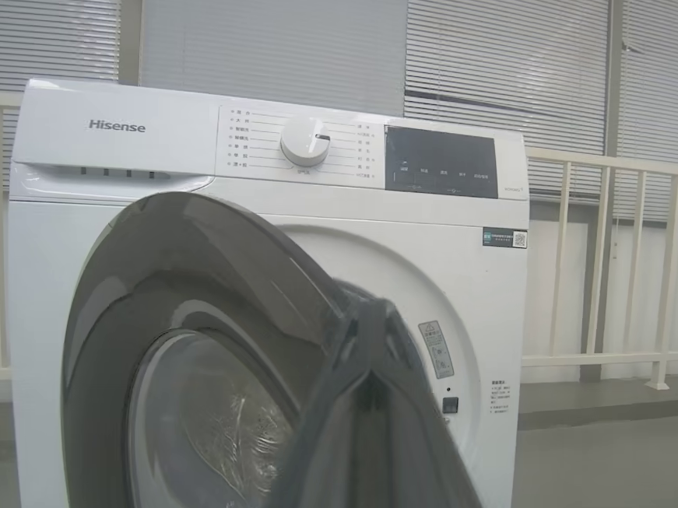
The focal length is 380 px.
Comparing how far pixel <516, 193> and pixel <321, 96> are from the camera, the farther is pixel <321, 96>.
In camera coordinates, pixel <353, 269> has a depth of 1.5 ft.
Pixel <89, 194> appears at a camera distance of 1.3 ft.
Seen from the camera, pixel <244, 64> lies at a depth of 4.0 ft.
Looking through the camera, pixel <654, 410> is about 4.2 ft away.
